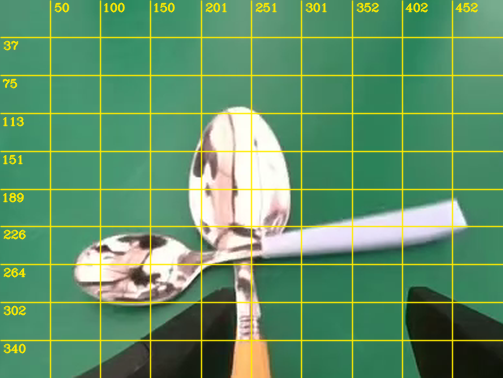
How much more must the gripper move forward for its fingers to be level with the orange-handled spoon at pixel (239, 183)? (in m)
0.068
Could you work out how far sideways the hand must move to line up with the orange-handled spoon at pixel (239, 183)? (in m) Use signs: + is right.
-0.028
